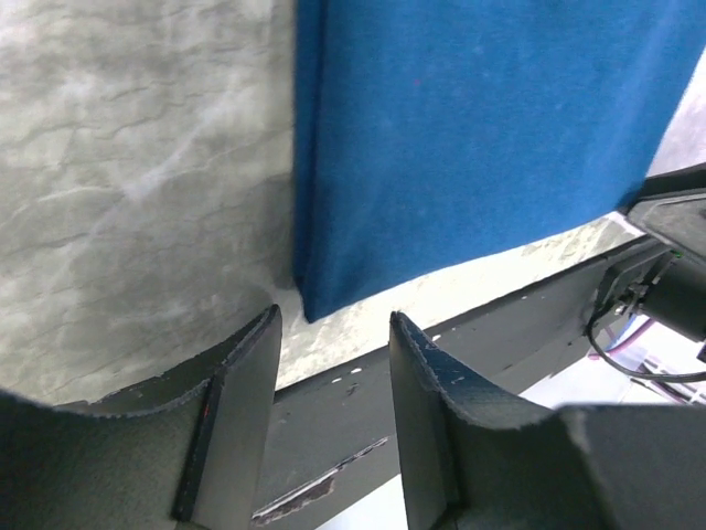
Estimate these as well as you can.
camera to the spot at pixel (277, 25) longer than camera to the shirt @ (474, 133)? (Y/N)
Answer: N.
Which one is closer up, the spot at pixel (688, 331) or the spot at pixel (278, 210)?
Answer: The spot at pixel (278, 210).
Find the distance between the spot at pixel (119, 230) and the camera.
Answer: 0.106 m.
